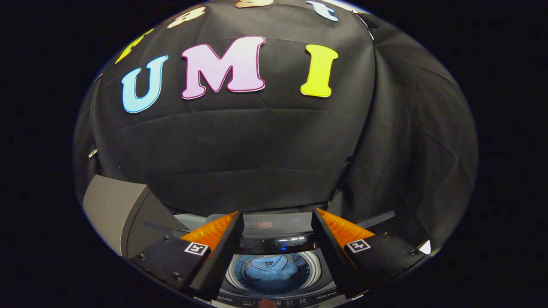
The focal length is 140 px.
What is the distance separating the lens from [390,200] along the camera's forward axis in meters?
0.55

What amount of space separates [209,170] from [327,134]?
0.66 meters

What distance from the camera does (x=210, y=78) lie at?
426mm

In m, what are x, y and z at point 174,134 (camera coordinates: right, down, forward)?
(-0.495, -0.140, 0.535)

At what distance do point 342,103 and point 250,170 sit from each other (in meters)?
0.62

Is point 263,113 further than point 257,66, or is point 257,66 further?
point 263,113

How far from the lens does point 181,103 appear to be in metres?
0.46

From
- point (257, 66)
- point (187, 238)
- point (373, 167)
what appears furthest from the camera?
point (373, 167)

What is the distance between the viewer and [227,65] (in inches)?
15.99

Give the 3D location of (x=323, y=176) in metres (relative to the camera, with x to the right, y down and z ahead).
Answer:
(0.294, 0.122, 0.861)

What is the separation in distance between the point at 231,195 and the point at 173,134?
1.780 feet

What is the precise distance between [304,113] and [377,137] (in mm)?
429

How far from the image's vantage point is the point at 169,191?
736 mm

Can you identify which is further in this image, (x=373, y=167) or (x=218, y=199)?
(x=218, y=199)

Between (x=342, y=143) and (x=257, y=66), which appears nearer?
(x=257, y=66)

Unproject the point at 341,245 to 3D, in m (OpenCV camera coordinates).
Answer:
(0.046, 0.071, 0.075)

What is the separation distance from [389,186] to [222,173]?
916 millimetres

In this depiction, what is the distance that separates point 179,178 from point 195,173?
13.9 centimetres

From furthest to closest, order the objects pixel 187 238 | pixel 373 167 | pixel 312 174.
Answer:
pixel 312 174
pixel 373 167
pixel 187 238

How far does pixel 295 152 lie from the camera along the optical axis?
0.72 meters

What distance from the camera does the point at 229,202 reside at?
0.87m

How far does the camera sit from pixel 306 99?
55.4 cm

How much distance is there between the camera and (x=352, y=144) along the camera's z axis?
74.2 cm
